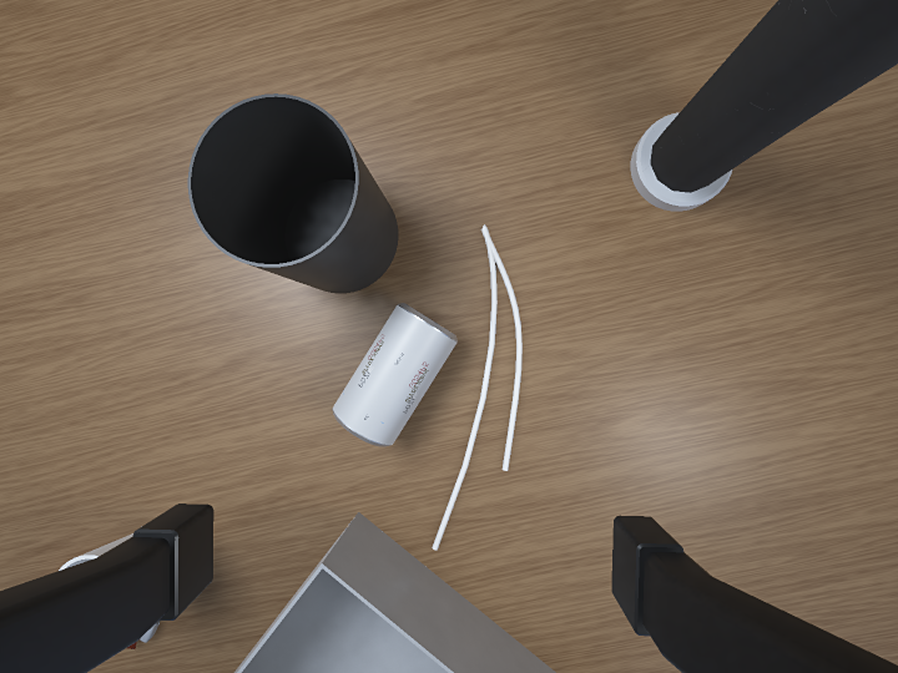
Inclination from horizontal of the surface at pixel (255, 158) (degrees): 90
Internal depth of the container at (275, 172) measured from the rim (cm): 15.6
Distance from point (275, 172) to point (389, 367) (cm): 20.0
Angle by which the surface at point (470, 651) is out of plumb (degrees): 0
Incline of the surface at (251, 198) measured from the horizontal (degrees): 90
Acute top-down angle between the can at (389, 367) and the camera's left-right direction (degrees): 58
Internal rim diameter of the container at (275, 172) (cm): 11.5
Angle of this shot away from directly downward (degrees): 4
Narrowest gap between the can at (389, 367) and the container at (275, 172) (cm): 3.9
